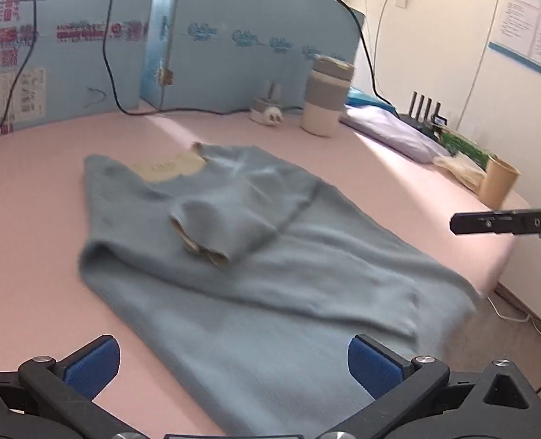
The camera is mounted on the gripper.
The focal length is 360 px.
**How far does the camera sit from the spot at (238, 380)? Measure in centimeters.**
About 18 centimeters.

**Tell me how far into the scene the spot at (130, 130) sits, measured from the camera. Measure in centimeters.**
Approximately 47 centimeters.

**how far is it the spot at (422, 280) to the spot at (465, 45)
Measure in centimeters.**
approx 199 centimeters

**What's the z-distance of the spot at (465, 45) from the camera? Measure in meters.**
Approximately 1.66 meters.

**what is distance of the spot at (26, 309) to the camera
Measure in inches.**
7 inches from the camera.

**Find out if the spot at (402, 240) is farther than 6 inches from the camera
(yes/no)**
Yes.

